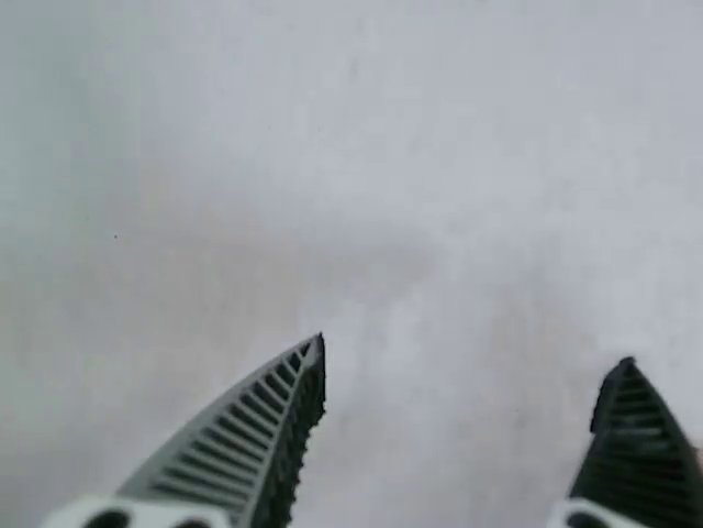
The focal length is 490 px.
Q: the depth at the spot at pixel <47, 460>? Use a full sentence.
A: The z-distance from the camera to the spot at pixel <47, 460> is 16.3 cm.
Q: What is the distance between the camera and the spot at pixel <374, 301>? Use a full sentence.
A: The camera sees the spot at pixel <374, 301> at a depth of 17.3 cm.
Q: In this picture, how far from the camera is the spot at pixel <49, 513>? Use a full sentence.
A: The depth of the spot at pixel <49, 513> is 16.1 cm.
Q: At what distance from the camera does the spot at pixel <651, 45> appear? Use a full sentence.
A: The spot at pixel <651, 45> is at a depth of 18.9 cm.
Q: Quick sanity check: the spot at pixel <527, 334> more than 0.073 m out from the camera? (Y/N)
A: Y
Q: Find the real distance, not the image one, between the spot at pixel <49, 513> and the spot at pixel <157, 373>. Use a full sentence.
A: In the real scene, the spot at pixel <49, 513> and the spot at pixel <157, 373> are separated by 5.5 cm, point to point.
